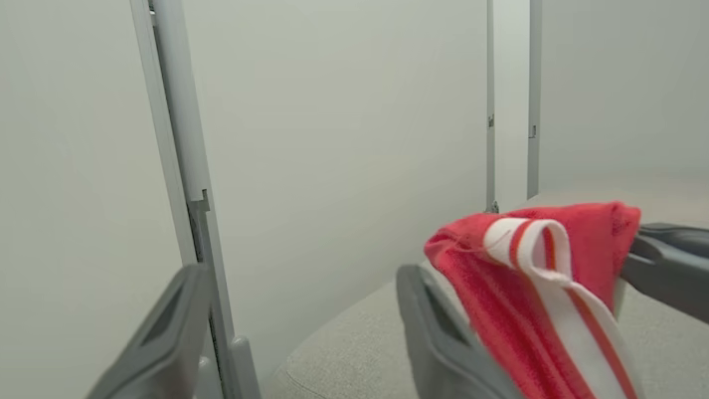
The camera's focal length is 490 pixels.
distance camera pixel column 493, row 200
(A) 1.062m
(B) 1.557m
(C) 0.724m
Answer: B
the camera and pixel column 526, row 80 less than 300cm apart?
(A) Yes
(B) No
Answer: A
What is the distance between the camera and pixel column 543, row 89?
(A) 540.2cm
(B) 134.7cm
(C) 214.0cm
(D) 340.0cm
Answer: B
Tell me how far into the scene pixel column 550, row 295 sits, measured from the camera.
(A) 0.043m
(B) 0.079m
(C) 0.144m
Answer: C
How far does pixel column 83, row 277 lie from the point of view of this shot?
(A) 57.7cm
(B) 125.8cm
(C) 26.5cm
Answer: A
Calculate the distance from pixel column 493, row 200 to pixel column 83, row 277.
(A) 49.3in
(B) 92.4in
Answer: A
